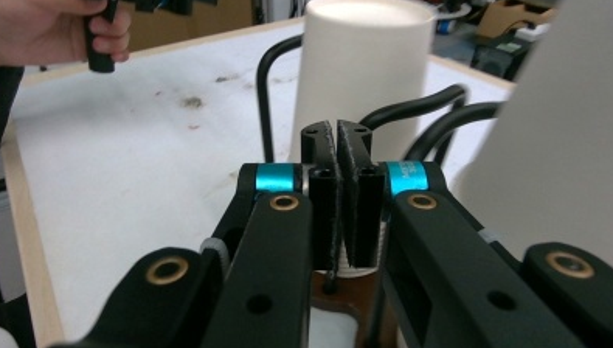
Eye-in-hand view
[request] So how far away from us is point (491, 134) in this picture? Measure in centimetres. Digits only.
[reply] 9.5
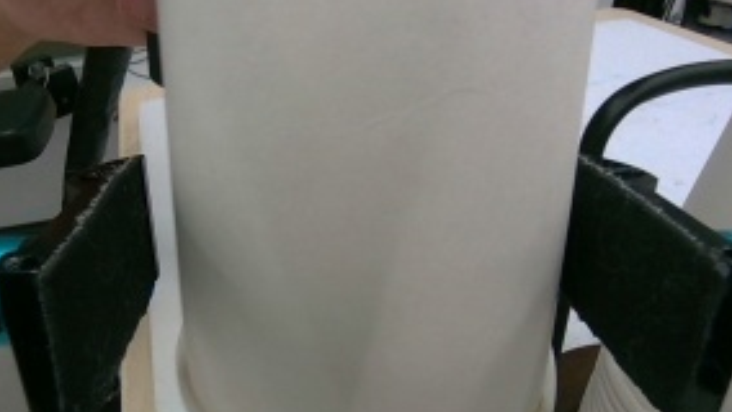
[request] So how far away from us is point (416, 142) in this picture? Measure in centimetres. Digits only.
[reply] 7.4
